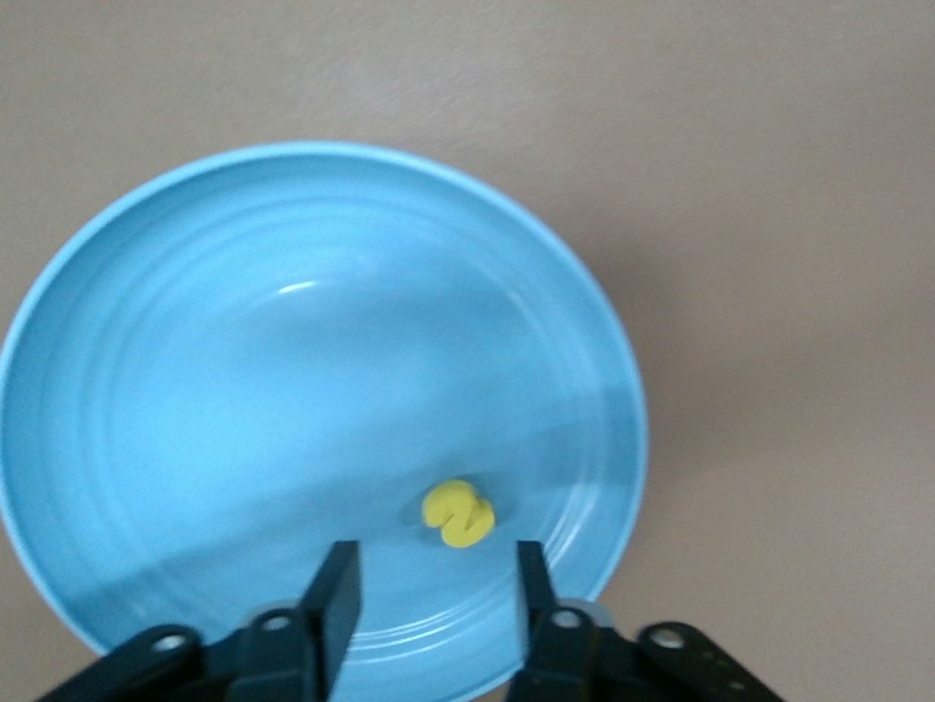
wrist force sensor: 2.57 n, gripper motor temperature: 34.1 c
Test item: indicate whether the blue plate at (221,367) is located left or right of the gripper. Left
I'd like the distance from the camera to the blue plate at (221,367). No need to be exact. Approximately 181 millimeters
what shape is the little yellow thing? a chunky, curvy s or z shape
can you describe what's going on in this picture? a round blue plate sits on a plain beige-brown surface, with one small yellow piece lying on it. two black gripper fingers reach in from the bottom edge, on either side of the yellow piece but a bit short of it. a soft shadow falls across part of the plate and the surface to its right.
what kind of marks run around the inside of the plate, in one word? rings
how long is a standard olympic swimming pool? an olympic swimming pool is 50 metres long.
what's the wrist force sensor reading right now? the wrist force sensor reads 2.57 n.
